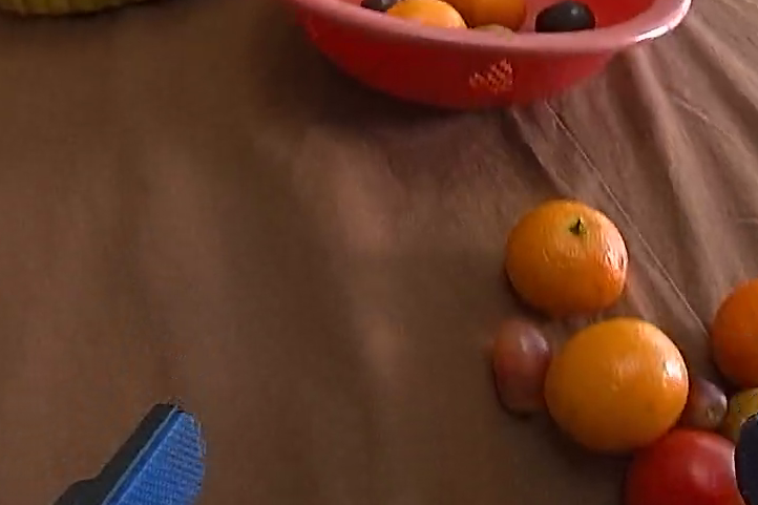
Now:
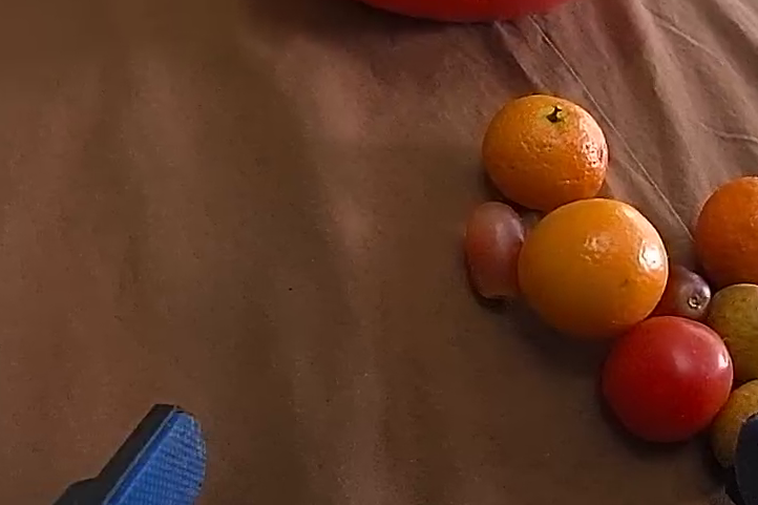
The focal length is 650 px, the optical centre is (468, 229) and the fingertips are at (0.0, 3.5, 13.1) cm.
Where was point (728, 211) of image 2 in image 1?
[744, 317]
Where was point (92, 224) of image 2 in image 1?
[117, 334]
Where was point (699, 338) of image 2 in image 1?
[716, 450]
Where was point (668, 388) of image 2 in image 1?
[686, 497]
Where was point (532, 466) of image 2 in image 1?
out of view
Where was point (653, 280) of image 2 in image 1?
[674, 396]
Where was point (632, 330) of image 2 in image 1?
[654, 444]
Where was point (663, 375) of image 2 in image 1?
[682, 485]
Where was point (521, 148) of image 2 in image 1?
[544, 262]
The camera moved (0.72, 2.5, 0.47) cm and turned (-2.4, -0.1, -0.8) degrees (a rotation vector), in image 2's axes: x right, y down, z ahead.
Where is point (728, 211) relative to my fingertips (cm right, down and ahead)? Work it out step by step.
Same point in image 1: (744, 317)
Lens distortion: too large to triangulate
Depth ≈ 17.9 cm
Right of the camera ≈ 7.6 cm
Down from the camera ≈ -0.5 cm
From the fingertips = (right, down, depth) - fingertips = (7.6, -0.5, 17.9) - (0.0, 3.5, 13.1) = (7.6, -4.0, 4.8) cm
Would closing now pinch that exact spot? no
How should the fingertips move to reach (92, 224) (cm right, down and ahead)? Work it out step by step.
Same point in image 1: (117, 334)
Lens distortion: too large to triangulate
Depth ≈ 17.2 cm
Right of the camera ≈ -11.3 cm
Down from the camera ≈ -0.2 cm
From the fingertips = (right, down, depth) - fingertips = (-11.3, -0.2, 17.2) - (0.0, 3.5, 13.1) = (-11.3, -3.7, 4.1) cm
Would closing now pinch that exact spot? no
